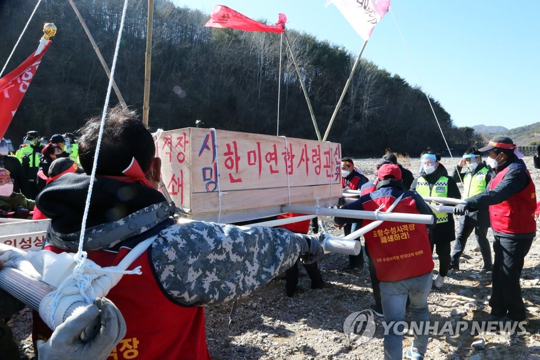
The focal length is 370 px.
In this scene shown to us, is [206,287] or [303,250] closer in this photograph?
[206,287]

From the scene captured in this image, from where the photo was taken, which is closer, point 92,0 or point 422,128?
point 92,0

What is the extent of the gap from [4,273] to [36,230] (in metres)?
1.95

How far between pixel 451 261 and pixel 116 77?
1054 inches

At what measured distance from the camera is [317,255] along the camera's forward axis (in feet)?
5.27

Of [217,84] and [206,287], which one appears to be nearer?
[206,287]

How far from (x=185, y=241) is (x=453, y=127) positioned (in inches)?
2101

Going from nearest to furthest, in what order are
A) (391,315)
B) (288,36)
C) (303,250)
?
(303,250) → (391,315) → (288,36)

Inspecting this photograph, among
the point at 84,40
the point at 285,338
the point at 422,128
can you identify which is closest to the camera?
the point at 285,338

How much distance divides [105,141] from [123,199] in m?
0.23

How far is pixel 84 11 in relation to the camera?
2675 cm

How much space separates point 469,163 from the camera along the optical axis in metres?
6.46

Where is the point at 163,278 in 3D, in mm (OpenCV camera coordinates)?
(-322, 300, 1116)

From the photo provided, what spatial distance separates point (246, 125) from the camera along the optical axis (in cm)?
3259

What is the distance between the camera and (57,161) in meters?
3.29

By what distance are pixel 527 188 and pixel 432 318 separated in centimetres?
176

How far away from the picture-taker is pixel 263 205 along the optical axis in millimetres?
2973

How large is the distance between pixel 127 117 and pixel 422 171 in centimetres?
499

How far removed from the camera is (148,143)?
128 centimetres

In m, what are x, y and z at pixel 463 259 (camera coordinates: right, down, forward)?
(3.30, 1.36, 6.27)

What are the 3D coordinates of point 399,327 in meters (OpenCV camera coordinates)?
(1.03, 1.16, 2.91)

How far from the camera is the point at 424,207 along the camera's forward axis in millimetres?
3119

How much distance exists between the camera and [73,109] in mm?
23328
